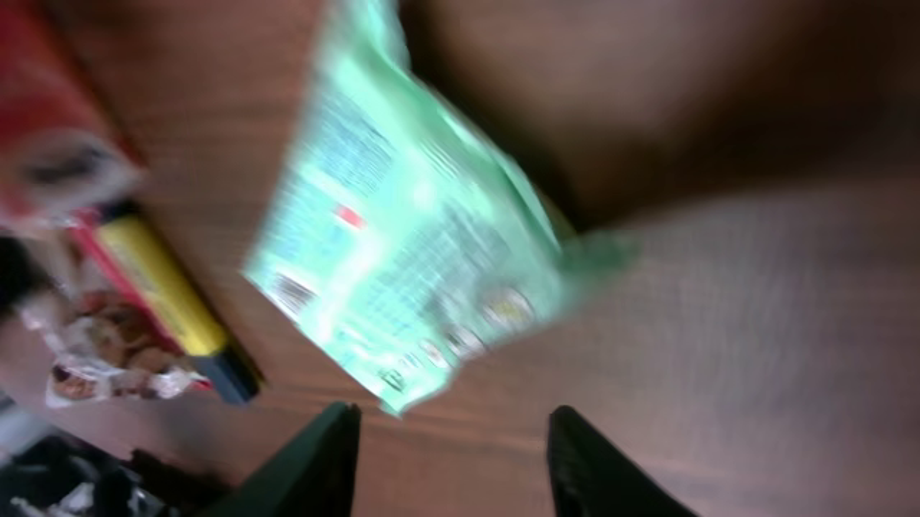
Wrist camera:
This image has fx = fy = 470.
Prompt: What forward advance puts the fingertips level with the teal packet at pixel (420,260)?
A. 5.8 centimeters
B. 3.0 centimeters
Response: B. 3.0 centimeters

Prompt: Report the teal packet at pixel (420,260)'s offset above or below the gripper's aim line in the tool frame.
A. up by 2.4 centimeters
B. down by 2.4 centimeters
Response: A. up by 2.4 centimeters

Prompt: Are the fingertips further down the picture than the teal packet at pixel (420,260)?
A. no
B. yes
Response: B. yes

